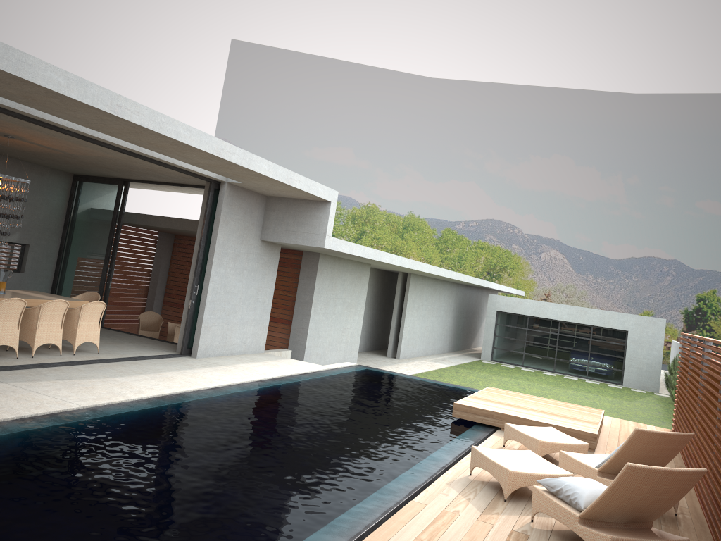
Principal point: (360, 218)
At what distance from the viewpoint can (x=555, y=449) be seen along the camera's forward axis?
7296mm

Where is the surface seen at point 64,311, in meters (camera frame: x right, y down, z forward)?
(-4.51, 1.42, 9.49)

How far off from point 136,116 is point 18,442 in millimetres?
3764

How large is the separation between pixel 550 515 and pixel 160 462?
3.33 meters

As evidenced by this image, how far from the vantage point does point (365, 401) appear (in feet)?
31.5

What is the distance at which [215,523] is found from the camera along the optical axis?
14.2ft

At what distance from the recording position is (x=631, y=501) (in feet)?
15.1

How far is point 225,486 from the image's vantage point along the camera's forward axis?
201 inches

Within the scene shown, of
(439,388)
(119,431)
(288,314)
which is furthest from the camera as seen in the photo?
(288,314)

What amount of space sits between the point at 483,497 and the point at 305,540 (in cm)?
215

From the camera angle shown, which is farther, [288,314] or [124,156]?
[288,314]

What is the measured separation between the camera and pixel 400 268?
17672 mm

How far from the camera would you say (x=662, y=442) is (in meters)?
6.00

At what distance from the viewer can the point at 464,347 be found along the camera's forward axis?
29.7 metres

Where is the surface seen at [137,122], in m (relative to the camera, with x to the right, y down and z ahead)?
(-2.67, -1.15, 7.45)

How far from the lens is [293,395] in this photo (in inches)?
365

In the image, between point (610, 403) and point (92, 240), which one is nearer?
point (92, 240)

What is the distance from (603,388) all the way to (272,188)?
1618 centimetres

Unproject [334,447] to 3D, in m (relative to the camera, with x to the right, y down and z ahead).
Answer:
(-0.29, 2.48, 6.74)

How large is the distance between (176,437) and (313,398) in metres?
3.24

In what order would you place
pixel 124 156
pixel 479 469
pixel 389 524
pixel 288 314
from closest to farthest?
pixel 389 524 < pixel 479 469 < pixel 124 156 < pixel 288 314

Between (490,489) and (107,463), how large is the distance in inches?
139

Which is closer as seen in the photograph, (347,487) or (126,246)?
(347,487)
